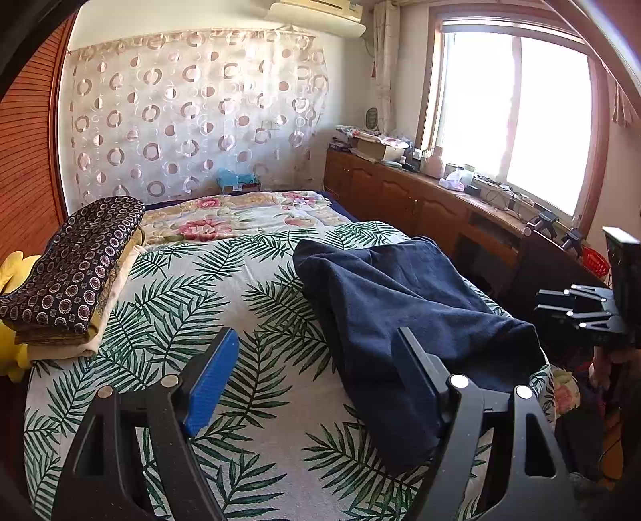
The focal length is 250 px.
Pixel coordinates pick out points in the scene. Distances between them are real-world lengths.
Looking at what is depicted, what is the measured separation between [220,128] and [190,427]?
2.020 meters

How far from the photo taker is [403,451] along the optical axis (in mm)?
138

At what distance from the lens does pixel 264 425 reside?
0.164m

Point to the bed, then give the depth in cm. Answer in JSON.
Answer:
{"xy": [200, 281], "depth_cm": 29.8}

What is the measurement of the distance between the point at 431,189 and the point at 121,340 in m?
1.510

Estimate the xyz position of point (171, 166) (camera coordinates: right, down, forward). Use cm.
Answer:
(-110.0, -78.6, 154.5)

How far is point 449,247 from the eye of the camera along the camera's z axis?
4.123 ft

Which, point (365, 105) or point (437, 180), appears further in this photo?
point (365, 105)

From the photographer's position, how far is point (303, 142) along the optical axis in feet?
6.312

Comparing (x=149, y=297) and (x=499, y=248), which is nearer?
(x=149, y=297)

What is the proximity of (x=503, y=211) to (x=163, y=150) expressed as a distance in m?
2.322

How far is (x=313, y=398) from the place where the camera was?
7.49 inches

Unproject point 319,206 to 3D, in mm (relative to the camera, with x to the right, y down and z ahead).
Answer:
(28, -353, 1360)

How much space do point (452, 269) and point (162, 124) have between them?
1974 mm

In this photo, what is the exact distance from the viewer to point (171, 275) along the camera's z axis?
0.983 feet

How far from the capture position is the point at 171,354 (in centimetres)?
20.1

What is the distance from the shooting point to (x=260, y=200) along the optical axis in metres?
1.319

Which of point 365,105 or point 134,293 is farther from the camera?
point 365,105
